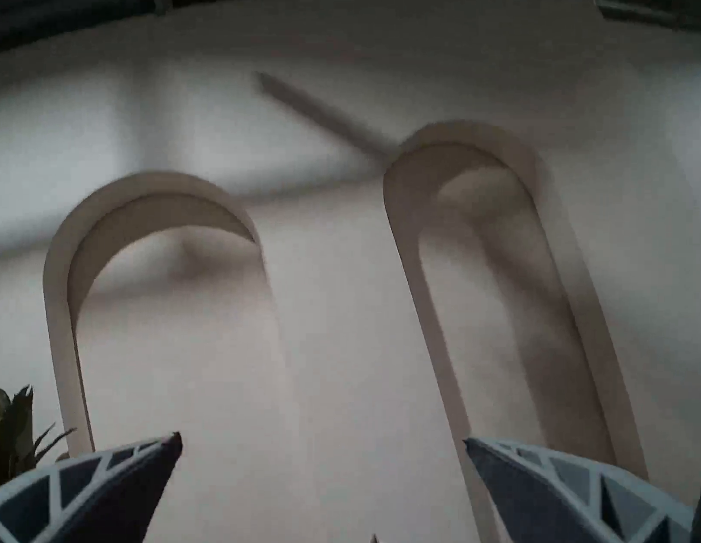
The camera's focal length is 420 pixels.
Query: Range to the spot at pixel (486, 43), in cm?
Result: The depth is 201.8 cm.
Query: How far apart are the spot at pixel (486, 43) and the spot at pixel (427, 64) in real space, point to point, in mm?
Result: Best guess: 367 mm.
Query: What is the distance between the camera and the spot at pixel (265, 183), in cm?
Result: It's about 160.8 cm away.
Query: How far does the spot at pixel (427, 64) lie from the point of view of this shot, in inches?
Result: Roughly 75.2 in from the viewpoint.
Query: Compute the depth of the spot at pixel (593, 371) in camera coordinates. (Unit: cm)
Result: The spot at pixel (593, 371) sits about 178.1 cm away.
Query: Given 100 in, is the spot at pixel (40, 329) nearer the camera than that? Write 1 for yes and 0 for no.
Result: 1
